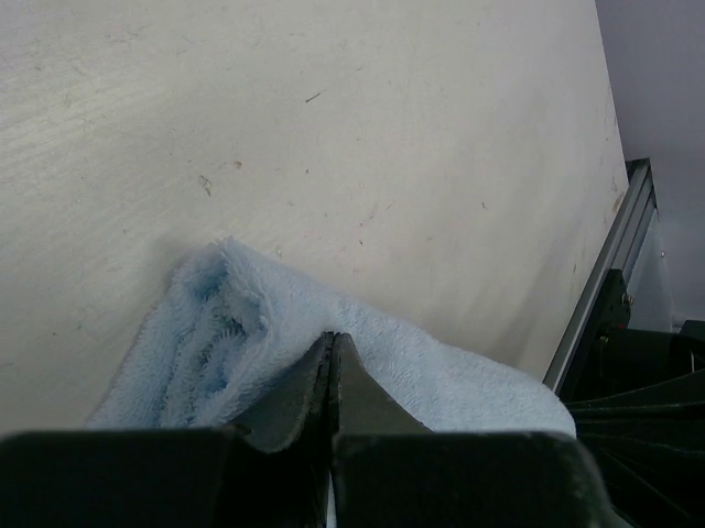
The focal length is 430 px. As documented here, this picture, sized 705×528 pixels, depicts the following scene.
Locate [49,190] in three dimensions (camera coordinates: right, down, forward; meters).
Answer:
(-0.086, -0.021, 0.117)

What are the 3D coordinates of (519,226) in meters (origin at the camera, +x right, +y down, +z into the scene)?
(0.117, -0.030, 0.314)

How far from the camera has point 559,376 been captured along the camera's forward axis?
0.35 meters

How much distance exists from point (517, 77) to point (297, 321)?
0.886 feet

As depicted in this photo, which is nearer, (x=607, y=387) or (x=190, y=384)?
(x=190, y=384)

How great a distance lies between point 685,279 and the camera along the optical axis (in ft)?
2.05

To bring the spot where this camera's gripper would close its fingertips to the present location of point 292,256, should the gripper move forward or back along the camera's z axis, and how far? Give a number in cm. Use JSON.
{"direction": "forward", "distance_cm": 2.6}

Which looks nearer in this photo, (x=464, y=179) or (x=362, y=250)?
(x=362, y=250)

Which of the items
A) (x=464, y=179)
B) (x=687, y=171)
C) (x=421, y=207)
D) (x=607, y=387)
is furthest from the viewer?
(x=687, y=171)

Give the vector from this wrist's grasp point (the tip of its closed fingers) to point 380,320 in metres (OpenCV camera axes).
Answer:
(0.016, -0.005, 0.011)

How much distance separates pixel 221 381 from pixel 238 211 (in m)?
0.06

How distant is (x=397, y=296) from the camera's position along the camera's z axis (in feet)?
0.72

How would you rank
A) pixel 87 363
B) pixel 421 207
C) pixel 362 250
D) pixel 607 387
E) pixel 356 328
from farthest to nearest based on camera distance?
pixel 607 387 → pixel 421 207 → pixel 362 250 → pixel 356 328 → pixel 87 363

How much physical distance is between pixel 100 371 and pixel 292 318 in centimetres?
5.8

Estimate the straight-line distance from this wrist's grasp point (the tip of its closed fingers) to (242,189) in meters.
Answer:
0.06

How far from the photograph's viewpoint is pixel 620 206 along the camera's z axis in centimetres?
49.3

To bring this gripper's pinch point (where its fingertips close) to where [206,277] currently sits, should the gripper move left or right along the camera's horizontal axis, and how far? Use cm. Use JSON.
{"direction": "left", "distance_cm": 4.2}

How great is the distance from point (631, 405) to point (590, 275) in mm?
259

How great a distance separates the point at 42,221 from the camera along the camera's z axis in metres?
0.12

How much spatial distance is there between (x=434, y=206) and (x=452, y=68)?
85 millimetres

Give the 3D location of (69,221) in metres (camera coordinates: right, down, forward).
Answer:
(-0.082, -0.013, 0.120)

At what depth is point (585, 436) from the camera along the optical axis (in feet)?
0.64

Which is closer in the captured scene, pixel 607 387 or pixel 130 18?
pixel 130 18

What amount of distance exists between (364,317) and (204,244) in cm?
6.1

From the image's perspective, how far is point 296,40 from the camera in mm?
174

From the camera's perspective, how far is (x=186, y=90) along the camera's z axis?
143 millimetres

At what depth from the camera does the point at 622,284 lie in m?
0.46
